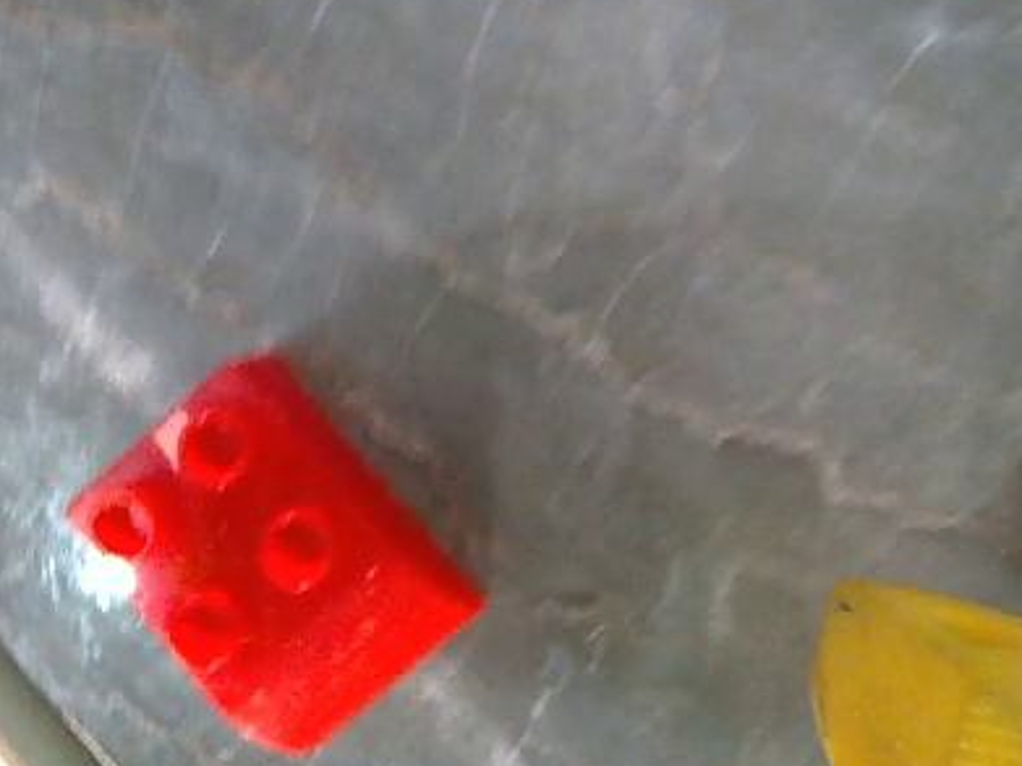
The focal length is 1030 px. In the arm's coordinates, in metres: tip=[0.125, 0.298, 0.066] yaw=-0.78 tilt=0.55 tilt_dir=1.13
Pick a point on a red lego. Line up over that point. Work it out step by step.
Red lego: pixel (275, 552)
Where the gripper would land: (462, 519)
Offset right in the image ≈ -0.021 m
Offset up in the image ≈ -0.001 m
Image right, in the arm's axes = (cos(yaw), sin(yaw)) = (cos(-0.78), sin(-0.78)) = (0.711, -0.703)
Image up, in the arm's axes = (-sin(yaw), cos(yaw)) = (0.703, 0.711)
Move = offset right · image right + offset up · image up = -0.021 · (0.711, -0.703) + (-0.001) · (0.703, 0.711) = (-0.016, 0.014) m
Goal = tip + move = (0.125, 0.298) + (-0.016, 0.014) = (0.109, 0.312) m
Length of the move = √((-0.016)² + 0.014²) = 0.021 m
Already lined up (within 0.02 m)? 0.021 ≥ 0.02, so no
